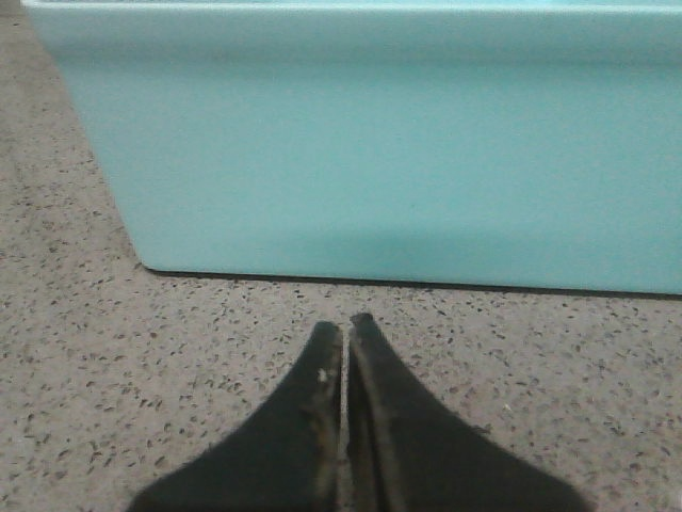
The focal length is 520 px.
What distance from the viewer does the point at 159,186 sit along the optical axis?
179 millimetres

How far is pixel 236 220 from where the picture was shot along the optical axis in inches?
7.29

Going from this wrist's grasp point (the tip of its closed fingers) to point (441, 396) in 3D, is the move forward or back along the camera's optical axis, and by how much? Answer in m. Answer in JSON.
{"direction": "forward", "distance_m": 0.044}

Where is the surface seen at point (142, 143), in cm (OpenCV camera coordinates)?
(-6.4, -2.9, 16.9)

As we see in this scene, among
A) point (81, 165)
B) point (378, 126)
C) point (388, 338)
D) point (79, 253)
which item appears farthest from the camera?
point (81, 165)

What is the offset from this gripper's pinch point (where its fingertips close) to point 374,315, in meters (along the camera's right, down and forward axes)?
(0.012, -0.004, 0.073)

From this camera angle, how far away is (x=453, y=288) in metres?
0.20

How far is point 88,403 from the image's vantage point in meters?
0.16

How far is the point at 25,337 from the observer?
0.596 feet

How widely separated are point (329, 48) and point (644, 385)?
0.14 m

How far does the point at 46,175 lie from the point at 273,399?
0.820 ft

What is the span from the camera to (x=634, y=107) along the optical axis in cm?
14.9

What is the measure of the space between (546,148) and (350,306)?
85 mm

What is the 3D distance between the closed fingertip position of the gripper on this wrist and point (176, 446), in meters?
0.06

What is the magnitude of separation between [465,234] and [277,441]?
0.13 m

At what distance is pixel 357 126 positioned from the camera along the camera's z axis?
0.521ft

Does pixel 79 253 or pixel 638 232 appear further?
pixel 79 253

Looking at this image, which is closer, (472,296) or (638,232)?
(638,232)

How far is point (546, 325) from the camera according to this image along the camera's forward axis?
184mm

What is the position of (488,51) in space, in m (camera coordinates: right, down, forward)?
(0.039, -0.049, 0.142)

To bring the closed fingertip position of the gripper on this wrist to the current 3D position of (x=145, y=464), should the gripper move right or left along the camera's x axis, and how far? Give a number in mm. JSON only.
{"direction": "left", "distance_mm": 53}

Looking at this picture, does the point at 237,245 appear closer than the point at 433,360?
No

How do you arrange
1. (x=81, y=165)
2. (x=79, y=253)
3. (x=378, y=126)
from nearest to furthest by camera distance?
(x=378, y=126) → (x=79, y=253) → (x=81, y=165)

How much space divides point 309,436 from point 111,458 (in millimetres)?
104

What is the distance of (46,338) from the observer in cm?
18.1

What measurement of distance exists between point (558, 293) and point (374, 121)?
9.9 cm

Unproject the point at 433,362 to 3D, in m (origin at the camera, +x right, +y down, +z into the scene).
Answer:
(0.030, 0.041, 0.171)
